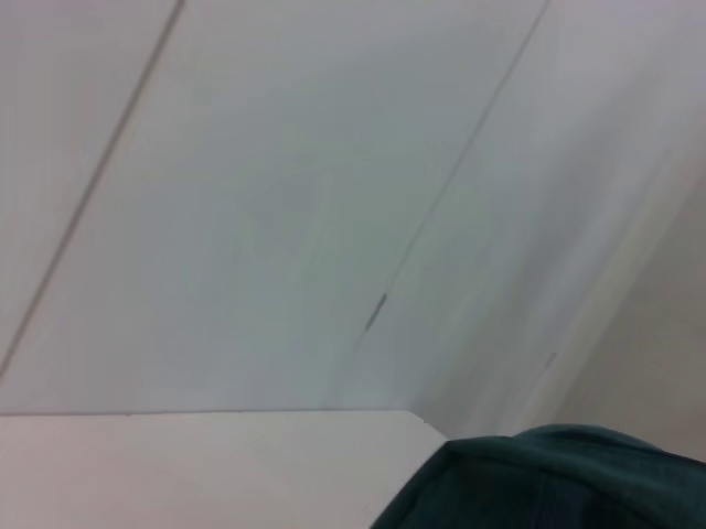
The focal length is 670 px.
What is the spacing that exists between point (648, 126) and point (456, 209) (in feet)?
1.763

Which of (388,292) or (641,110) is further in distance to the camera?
(641,110)

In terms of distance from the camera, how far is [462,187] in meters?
0.718

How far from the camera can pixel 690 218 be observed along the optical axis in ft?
5.180

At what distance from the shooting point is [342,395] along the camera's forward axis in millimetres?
745

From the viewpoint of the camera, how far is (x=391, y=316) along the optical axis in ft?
2.428

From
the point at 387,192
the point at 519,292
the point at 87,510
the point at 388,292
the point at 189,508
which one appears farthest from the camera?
the point at 519,292

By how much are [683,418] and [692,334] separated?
189 millimetres

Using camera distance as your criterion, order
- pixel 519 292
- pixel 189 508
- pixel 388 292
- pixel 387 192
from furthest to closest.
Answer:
pixel 519 292 → pixel 388 292 → pixel 387 192 → pixel 189 508

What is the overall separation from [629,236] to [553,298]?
1.006ft

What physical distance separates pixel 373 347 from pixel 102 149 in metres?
0.434

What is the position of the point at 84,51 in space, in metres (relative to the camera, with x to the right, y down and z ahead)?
(-0.132, -0.109, 0.342)

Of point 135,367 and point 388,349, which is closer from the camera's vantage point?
point 135,367

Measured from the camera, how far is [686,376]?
152.4cm

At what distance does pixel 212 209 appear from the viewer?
1.509 ft

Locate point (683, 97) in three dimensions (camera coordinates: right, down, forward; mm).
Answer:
(574, -291, 1154)

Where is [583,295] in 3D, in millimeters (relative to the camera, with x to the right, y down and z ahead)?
(458, 54, 1305)

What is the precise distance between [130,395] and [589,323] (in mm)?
1188

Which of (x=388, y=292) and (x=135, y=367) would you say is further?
(x=388, y=292)

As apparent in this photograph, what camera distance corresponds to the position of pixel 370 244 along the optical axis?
0.635 m

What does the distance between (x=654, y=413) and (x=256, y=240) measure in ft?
4.386

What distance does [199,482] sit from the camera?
47.2cm

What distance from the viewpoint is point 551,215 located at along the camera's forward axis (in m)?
0.957
